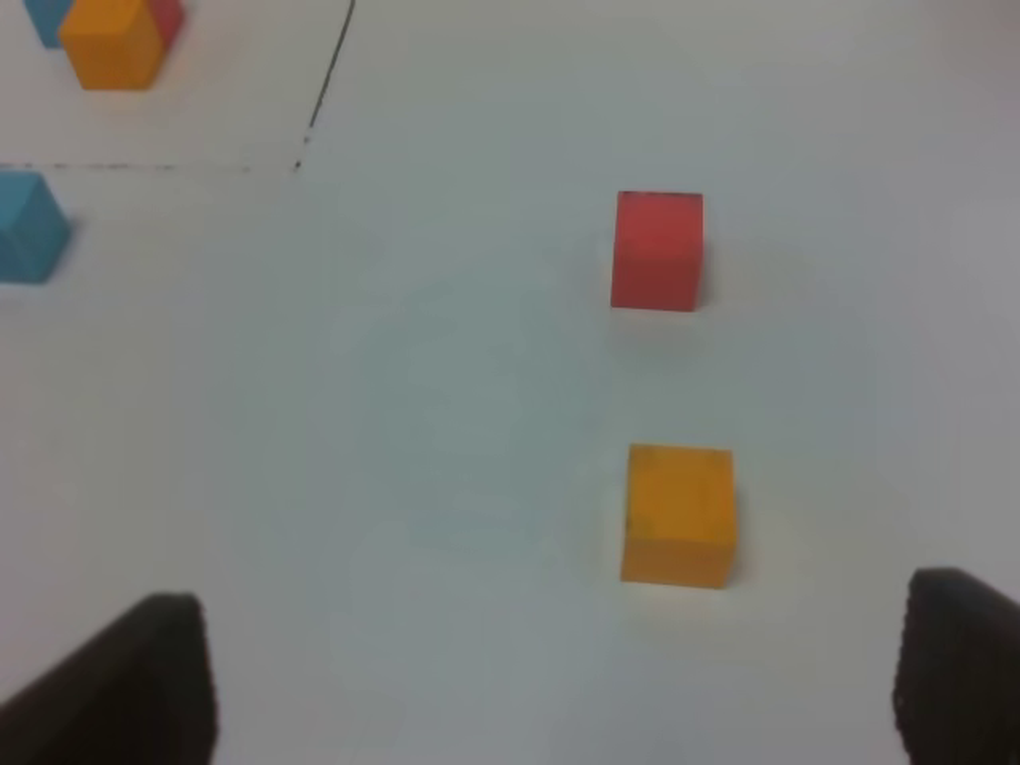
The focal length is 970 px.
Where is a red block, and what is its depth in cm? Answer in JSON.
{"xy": [660, 227], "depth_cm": 44.6}
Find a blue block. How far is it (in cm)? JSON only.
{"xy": [34, 223], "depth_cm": 47.8}
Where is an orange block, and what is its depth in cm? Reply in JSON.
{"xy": [681, 498], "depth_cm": 36.2}
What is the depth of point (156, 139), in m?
0.548
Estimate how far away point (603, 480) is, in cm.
40.7
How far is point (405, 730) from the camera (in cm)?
34.2
